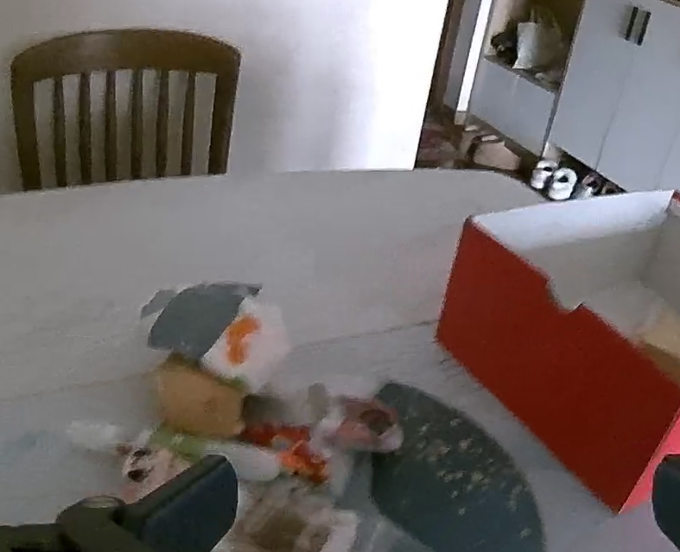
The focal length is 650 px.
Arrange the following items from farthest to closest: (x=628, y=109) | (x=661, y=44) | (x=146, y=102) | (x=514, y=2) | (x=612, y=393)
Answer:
(x=514, y=2)
(x=628, y=109)
(x=661, y=44)
(x=146, y=102)
(x=612, y=393)

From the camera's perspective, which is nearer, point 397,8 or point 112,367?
point 112,367

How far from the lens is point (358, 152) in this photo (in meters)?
1.534

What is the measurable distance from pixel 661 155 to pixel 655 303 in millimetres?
1918

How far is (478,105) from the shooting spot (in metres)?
3.201

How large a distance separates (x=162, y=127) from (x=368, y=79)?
0.483 metres

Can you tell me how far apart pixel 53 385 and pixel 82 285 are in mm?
119

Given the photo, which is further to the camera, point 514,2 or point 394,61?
point 514,2

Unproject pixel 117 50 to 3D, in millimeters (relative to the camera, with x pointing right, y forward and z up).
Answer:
(-436, 1131, 425)

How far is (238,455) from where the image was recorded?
0.335 meters

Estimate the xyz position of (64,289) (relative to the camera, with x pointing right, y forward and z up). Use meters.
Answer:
(-0.228, 0.499, -0.009)

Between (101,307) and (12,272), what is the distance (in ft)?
0.334

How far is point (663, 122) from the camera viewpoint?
2173 mm

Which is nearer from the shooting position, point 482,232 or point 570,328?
point 570,328

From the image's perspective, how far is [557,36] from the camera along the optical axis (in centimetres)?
285.6

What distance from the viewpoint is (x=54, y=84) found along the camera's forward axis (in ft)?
3.690

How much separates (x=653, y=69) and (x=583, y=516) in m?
2.297

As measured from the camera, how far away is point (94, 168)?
4.129 ft

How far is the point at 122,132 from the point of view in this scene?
1243mm

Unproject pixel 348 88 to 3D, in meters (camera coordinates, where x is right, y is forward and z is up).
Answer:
(0.011, 1.429, 0.424)

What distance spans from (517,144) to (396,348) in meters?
2.702

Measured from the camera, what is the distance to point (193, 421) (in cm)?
36.1

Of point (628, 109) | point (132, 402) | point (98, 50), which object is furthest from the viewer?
point (628, 109)
